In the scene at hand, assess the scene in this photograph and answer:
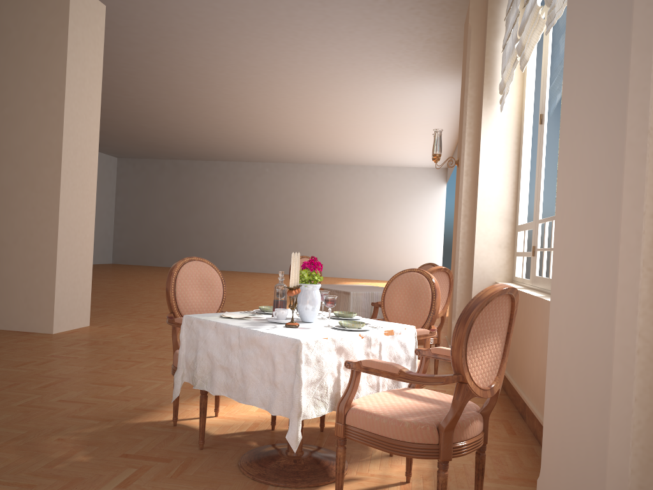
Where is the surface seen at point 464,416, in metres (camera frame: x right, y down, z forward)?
(0.51, 0.60, 2.08)

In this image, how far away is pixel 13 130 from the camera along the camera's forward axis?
5.82 meters

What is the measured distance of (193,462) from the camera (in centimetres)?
261

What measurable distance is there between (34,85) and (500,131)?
4.65m

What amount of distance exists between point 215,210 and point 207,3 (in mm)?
14038

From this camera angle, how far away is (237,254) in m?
20.7

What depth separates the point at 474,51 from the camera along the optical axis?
5350 mm

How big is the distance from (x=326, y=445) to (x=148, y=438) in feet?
2.99

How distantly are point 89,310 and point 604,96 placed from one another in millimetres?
6185

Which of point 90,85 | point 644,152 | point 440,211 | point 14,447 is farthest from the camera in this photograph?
point 440,211

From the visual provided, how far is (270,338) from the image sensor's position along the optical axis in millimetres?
2209

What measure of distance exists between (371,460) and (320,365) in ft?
2.81

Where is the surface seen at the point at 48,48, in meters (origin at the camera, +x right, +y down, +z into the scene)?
(-2.84, -2.08, 5.77)

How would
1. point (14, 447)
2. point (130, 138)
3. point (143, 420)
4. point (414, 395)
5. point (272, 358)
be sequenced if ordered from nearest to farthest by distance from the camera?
1. point (272, 358)
2. point (414, 395)
3. point (14, 447)
4. point (143, 420)
5. point (130, 138)

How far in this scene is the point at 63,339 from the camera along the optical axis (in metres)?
5.51

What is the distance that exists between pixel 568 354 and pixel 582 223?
33 centimetres

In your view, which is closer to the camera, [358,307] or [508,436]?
[508,436]

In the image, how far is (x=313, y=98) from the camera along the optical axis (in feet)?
37.2

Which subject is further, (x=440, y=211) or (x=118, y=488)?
(x=440, y=211)

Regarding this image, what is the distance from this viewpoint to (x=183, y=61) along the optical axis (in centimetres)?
943

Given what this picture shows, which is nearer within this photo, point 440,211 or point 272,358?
point 272,358

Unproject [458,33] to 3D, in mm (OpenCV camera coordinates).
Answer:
(1780, -2936, 7605)

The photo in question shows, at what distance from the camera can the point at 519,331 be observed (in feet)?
12.8
